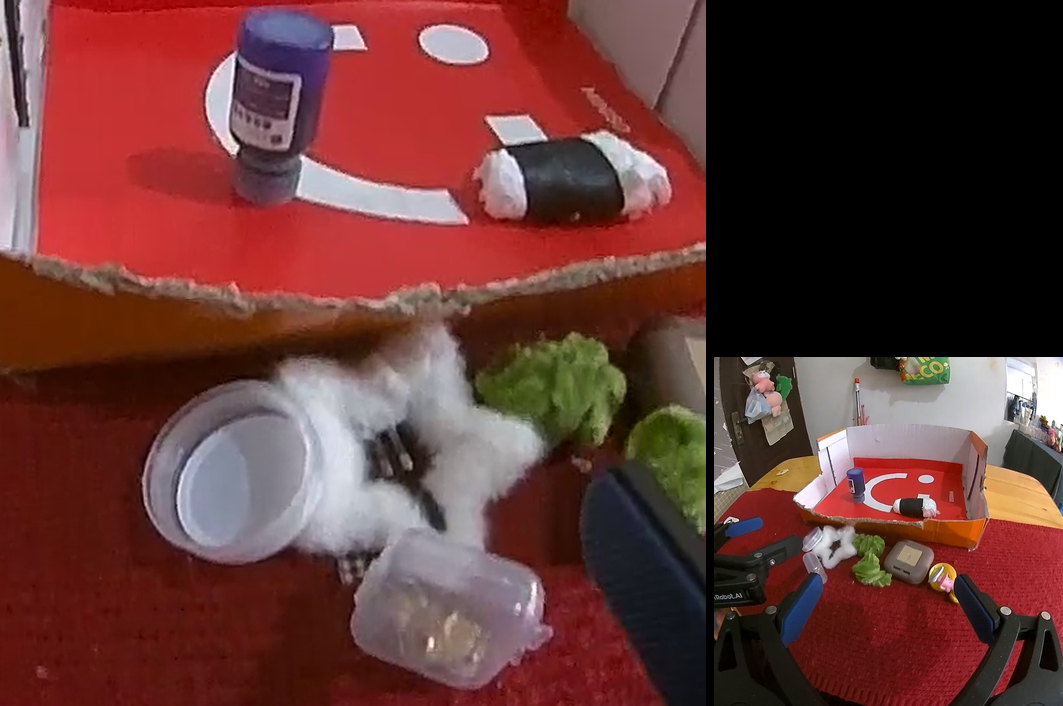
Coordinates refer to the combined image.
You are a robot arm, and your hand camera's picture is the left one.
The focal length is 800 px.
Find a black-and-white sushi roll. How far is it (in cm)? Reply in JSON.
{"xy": [570, 181], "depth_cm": 24.5}
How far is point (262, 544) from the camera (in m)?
0.154
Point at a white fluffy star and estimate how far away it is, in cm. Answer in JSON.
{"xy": [433, 442], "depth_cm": 18.0}
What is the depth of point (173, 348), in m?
0.187
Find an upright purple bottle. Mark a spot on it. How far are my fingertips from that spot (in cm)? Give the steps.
Where the fingertips would meet: pixel (251, 449), depth: about 13.1 cm
Upright purple bottle: pixel (280, 104), depth: about 22.3 cm
Ahead = object depth - fingertip depth = 22.3 - 13.1 = 9.2 cm
Right of the fingertips: about 0.8 cm
Down from the fingertips: about -7.3 cm
Straight-line distance = sqrt(ahead^2 + right^2 + down^2) = sqrt(9.2^2 + 0.8^2 + (-7.3)^2) = 11.8 cm
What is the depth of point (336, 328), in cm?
18.1
